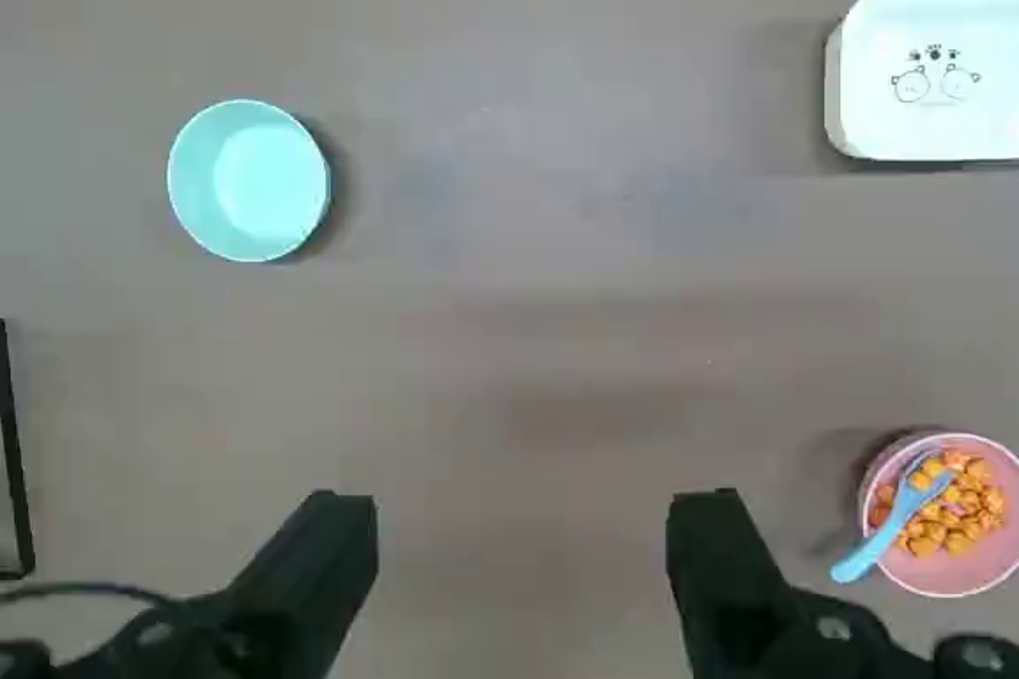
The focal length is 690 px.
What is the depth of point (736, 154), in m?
0.55
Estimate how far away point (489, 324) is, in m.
0.56
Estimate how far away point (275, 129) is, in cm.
53.5
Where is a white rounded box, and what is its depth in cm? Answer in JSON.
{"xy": [979, 71], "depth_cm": 47.1}
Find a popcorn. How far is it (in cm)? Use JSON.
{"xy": [965, 510], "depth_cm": 56.3}
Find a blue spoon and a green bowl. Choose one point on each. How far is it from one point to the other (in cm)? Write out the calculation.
Blue spoon: pixel (894, 524), depth ≈ 53.7 cm
Green bowl: pixel (250, 179), depth ≈ 54.5 cm
Difference in the image plane ≈ 58.0 cm
Depth difference = 54.5 - 53.7 = 0.8 cm
Distance = sqrt(difference in the image plane^2 + depth difference^2) = sqrt(58.0^2 + 0.8^2) = 58.0 cm
